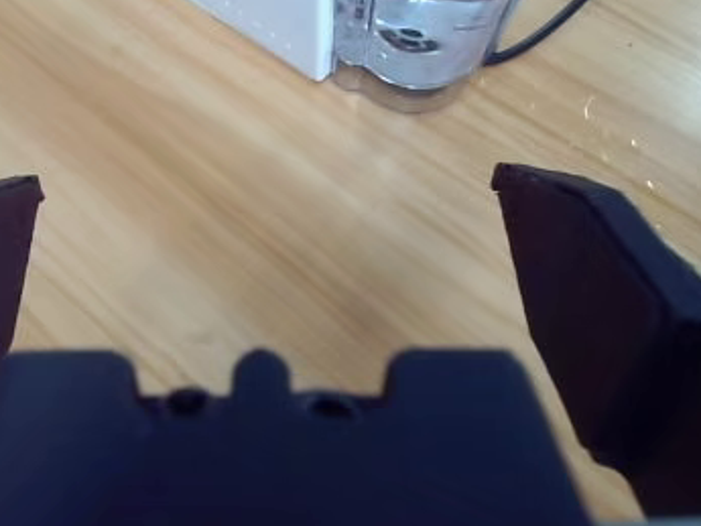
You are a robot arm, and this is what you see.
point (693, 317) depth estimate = 8 cm
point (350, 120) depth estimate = 34 cm
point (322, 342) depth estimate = 30 cm
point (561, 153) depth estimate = 34 cm
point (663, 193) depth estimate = 33 cm
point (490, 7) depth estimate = 28 cm
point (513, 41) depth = 36 cm
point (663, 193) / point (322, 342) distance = 19 cm
